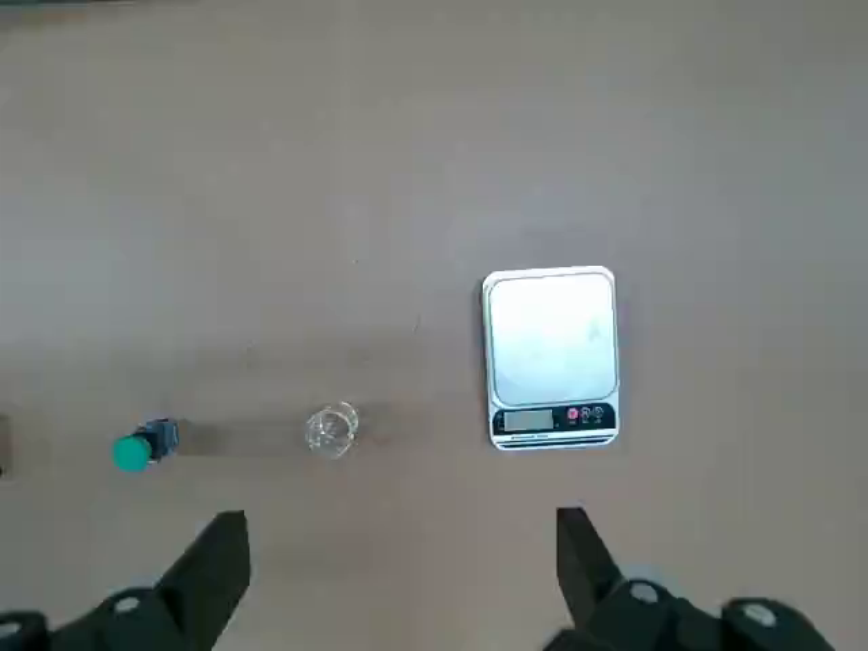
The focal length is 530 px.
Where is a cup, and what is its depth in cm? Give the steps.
Location: (330, 429)
Opposite edges: (322, 455), (340, 401)
Apparent size = sqrt((340 - 322)^2 + (455 - 401)^2) = 57 px
Physical size: about 6.8 cm
Distance = focal length * physical size / apparent size = 530 * 6.8 / 57 = 63.2 cm
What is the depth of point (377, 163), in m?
0.587
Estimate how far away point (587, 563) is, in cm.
10.9
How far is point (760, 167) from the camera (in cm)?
58.8
